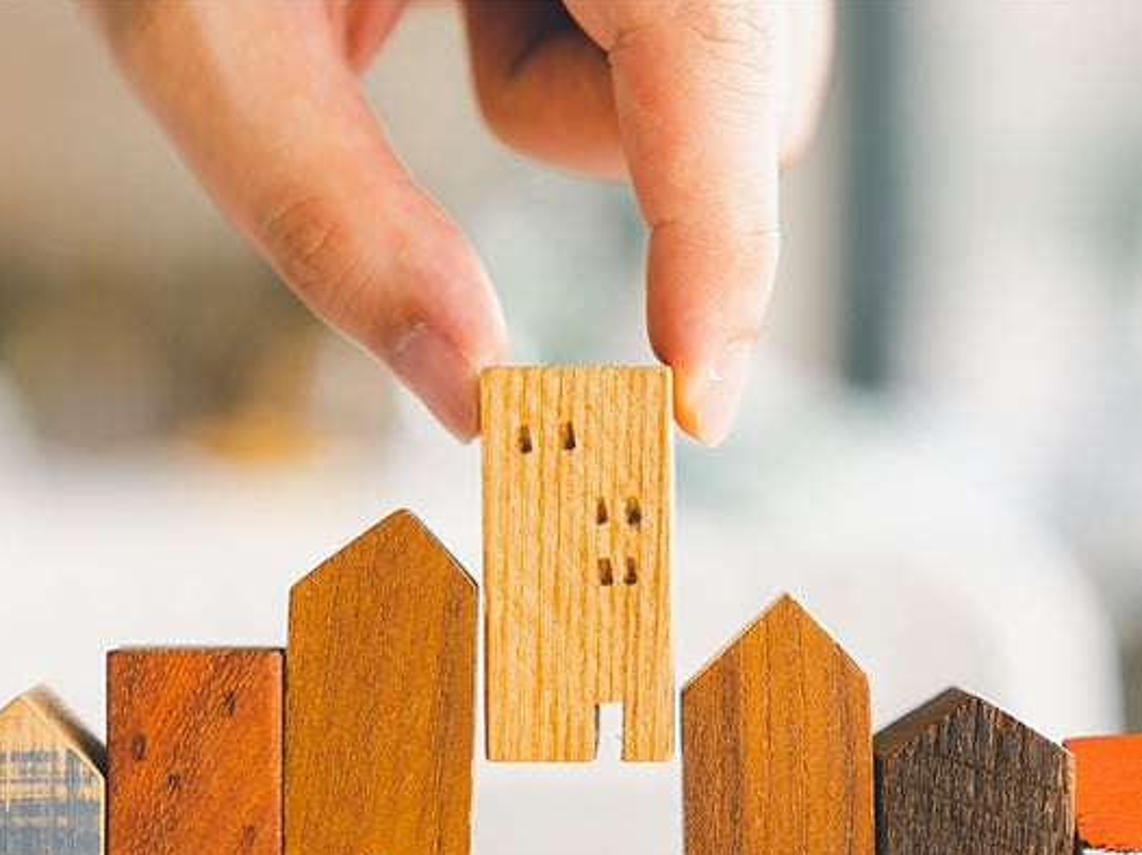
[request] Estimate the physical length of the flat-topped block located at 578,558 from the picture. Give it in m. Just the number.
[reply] 0.038
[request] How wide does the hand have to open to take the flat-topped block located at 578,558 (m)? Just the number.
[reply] 0.018
